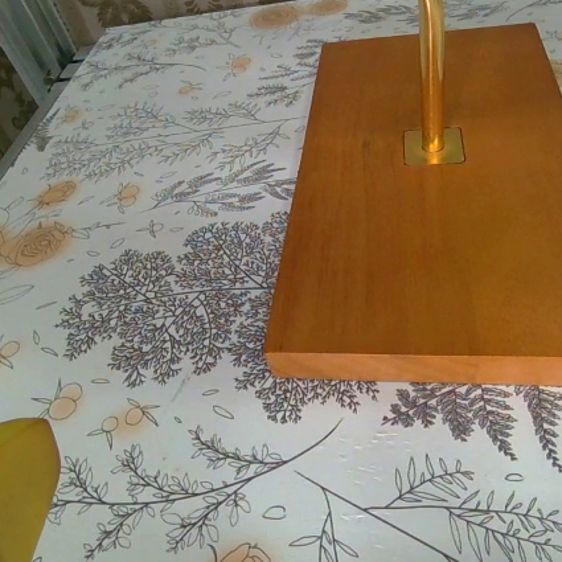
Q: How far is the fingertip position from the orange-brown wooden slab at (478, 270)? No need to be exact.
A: 11 centimeters
